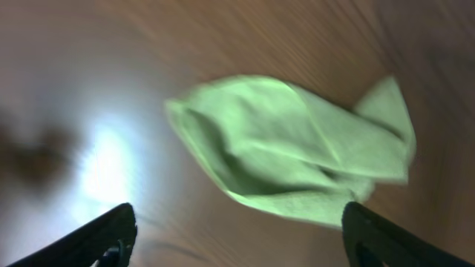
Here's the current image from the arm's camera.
> Robot, is the cloth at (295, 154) under 40 centimeters from your finger tips?
yes
